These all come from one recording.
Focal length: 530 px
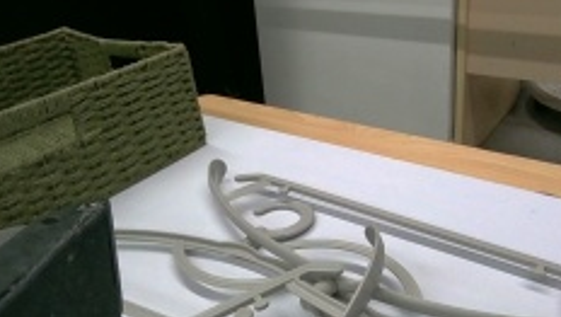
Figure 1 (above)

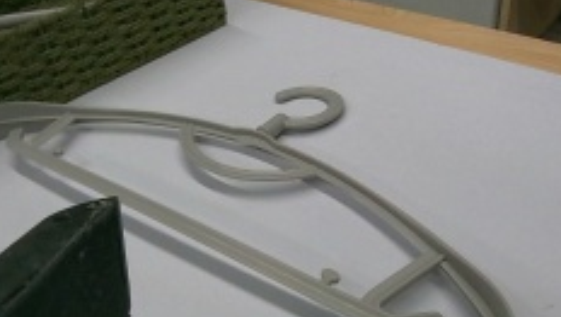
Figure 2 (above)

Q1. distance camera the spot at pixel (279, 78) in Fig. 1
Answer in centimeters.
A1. 191.1

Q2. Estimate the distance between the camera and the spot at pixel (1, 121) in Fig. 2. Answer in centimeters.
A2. 43.2

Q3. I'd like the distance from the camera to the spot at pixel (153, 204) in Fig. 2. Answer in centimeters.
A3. 33.0

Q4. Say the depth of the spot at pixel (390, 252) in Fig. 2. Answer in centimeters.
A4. 28.6

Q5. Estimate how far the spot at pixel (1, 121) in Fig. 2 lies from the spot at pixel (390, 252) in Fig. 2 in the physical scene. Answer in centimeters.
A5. 32.8

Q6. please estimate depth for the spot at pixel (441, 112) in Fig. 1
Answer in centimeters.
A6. 161.7

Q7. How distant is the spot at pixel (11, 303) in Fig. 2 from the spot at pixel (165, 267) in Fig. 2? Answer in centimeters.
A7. 24.2

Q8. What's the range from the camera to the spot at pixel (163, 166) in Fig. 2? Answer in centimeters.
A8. 38.0

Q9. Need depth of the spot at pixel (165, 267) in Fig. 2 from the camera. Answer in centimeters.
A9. 30.0

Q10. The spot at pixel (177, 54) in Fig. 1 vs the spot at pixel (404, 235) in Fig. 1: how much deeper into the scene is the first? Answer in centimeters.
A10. 15.8

